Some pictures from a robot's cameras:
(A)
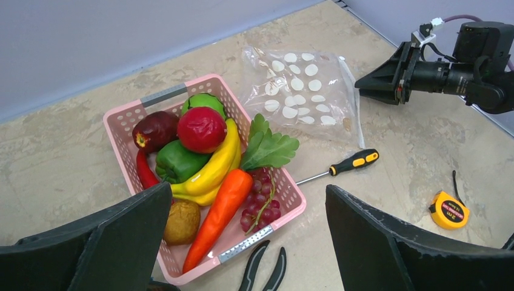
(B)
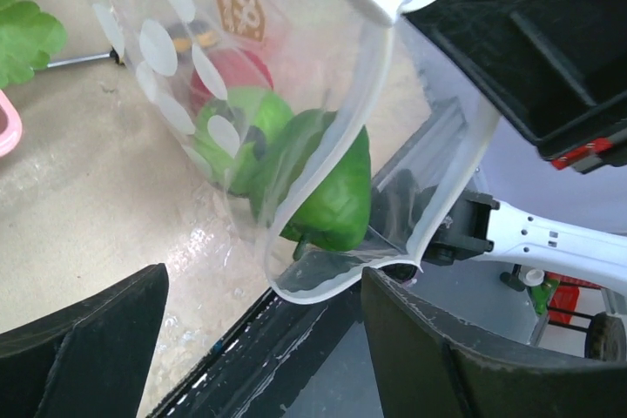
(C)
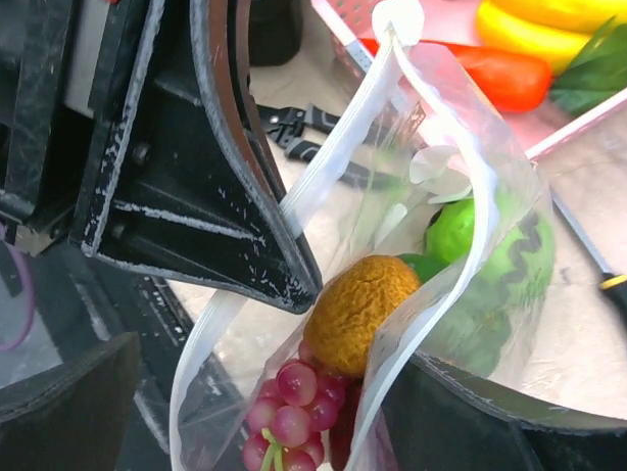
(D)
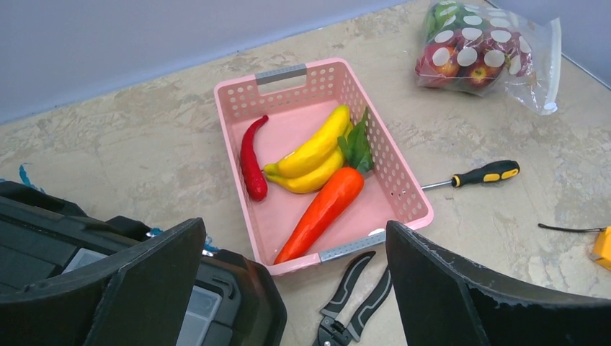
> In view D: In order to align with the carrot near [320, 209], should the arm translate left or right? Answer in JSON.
{"result": "right"}
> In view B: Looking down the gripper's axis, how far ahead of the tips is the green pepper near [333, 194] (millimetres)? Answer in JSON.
{"result_mm": 61}
